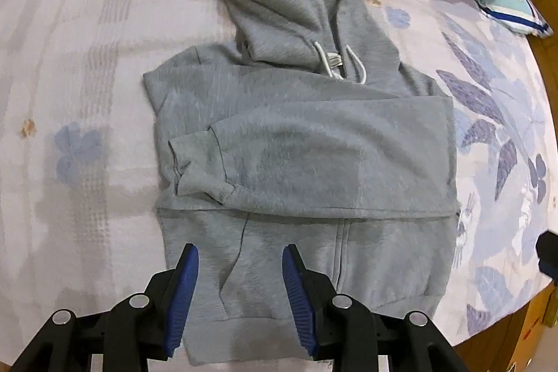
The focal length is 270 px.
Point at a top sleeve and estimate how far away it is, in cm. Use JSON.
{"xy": [325, 170], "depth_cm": 31.5}
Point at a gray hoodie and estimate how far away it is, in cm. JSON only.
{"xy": [304, 148], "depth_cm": 31.4}
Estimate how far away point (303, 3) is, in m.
0.28
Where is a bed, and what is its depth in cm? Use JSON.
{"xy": [37, 148], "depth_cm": 30.0}
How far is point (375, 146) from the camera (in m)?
0.32
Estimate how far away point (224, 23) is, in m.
0.33
